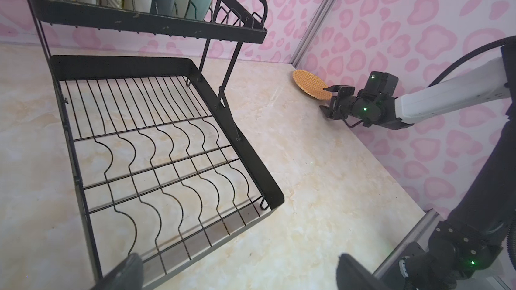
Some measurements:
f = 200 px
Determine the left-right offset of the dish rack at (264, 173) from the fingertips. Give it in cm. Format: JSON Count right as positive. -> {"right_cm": 5.6}
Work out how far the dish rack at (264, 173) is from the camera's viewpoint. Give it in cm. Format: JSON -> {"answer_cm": 39.2}
